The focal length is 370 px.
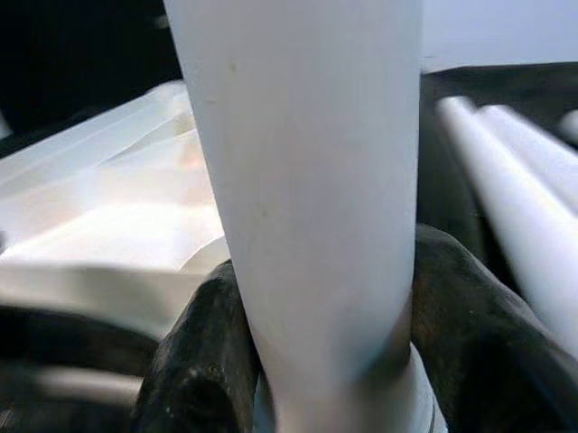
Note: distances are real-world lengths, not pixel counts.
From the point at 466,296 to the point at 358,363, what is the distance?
0.075 ft

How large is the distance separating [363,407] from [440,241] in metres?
0.037

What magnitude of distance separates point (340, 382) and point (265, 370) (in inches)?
0.59

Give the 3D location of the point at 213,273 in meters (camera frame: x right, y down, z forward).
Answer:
(-0.016, 0.013, 0.080)

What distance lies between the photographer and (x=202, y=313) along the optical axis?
0.066 m

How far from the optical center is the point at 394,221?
0.197ft

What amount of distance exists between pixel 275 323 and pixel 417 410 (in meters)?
0.039

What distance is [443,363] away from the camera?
0.063 metres

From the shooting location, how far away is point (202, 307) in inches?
2.68

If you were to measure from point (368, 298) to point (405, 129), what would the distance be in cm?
2.8

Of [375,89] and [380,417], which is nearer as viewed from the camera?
[375,89]

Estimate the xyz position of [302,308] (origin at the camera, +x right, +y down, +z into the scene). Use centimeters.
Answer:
(0.2, 1.6, 6.1)

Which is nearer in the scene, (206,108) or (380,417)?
(206,108)

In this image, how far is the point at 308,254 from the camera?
5.8cm

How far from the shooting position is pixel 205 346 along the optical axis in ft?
0.198

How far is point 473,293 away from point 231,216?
0.042 meters

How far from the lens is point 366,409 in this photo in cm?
7.4

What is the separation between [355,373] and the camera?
0.068 meters

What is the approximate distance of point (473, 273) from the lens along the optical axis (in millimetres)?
64

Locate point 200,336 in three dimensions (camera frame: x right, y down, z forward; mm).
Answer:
(-15, 21, 62)
